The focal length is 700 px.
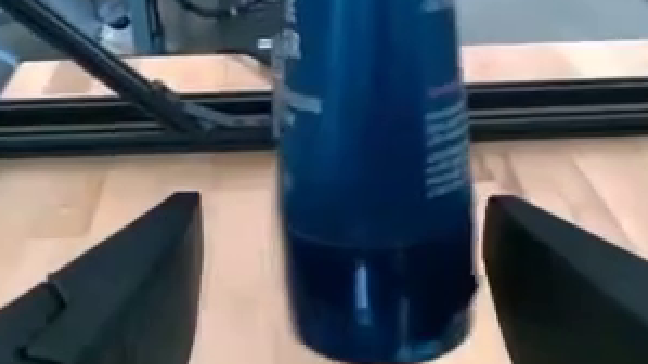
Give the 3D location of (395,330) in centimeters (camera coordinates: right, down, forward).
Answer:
(0.9, 1.9, 9.4)

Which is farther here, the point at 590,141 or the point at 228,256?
the point at 590,141

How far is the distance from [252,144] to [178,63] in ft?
0.599

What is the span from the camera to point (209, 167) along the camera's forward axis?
611 millimetres

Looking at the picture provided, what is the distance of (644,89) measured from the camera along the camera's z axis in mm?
682

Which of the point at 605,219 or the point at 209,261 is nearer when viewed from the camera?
the point at 209,261

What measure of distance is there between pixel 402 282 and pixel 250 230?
0.460 meters

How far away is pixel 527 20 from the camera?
2812 mm

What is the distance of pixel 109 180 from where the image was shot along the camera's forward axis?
1.954 ft

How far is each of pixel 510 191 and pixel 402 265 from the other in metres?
0.517

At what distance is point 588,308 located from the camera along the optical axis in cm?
8.1

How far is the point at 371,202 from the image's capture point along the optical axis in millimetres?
89

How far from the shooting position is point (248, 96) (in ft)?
2.215

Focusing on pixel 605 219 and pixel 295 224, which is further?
pixel 605 219

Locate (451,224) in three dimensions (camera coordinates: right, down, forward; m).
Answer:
(0.016, 0.005, 0.092)

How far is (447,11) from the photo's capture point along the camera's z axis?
8.6 cm

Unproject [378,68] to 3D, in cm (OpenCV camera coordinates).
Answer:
(0.6, -1.4, 8.4)

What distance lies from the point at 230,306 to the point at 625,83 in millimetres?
447

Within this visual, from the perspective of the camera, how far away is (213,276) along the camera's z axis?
0.508 m

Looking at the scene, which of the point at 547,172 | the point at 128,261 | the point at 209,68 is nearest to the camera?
the point at 128,261

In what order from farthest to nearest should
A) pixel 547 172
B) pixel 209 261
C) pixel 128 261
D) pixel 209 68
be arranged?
pixel 209 68
pixel 547 172
pixel 209 261
pixel 128 261

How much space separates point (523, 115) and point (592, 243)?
584 millimetres
